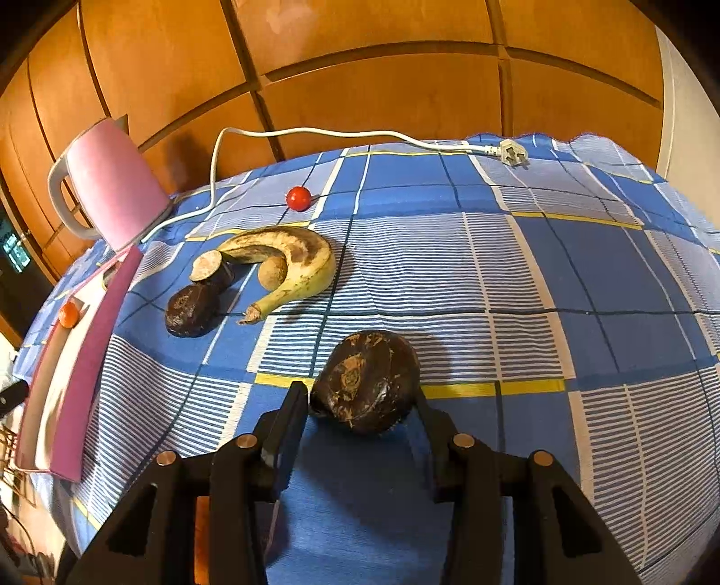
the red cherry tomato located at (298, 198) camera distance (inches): 10.0
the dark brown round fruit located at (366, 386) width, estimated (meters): 0.039
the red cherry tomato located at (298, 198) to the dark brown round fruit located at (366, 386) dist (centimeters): 21.8
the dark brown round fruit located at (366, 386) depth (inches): 4.0
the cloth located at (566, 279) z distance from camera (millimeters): 143
